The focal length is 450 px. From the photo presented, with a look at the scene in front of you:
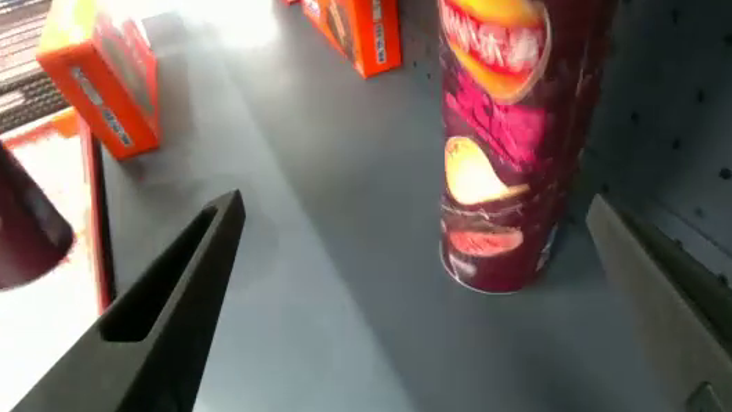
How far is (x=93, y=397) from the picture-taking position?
0.230 ft

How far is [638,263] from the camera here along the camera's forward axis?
9.8 centimetres

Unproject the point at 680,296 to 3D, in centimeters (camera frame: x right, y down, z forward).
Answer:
(6.1, 1.8, 8.4)

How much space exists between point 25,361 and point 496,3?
34.2 cm

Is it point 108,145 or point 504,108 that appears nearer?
point 504,108

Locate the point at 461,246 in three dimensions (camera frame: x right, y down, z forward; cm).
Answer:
(5.6, 2.4, 26.1)

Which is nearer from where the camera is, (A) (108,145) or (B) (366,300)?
(B) (366,300)

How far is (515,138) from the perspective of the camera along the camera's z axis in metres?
0.191

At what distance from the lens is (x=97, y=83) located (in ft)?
1.189

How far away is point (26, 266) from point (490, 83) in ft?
0.864

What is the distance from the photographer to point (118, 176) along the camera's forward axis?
15.79 inches

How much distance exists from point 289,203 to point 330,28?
228mm

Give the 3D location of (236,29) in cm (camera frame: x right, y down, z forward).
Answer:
(-15.8, -21.6, 56.7)

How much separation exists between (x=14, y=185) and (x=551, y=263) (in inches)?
12.26

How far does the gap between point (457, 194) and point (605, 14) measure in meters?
0.106

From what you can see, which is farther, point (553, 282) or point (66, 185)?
point (66, 185)

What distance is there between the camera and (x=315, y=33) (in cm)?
52.6

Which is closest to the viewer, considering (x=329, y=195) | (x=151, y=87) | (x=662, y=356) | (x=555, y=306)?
(x=662, y=356)

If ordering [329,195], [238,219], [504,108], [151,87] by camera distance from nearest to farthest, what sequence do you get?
[238,219] < [504,108] < [329,195] < [151,87]

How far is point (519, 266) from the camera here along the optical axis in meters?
0.256

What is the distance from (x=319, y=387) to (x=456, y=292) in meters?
0.102

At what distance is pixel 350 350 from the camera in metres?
0.269

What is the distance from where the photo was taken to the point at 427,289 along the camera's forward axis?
0.949ft
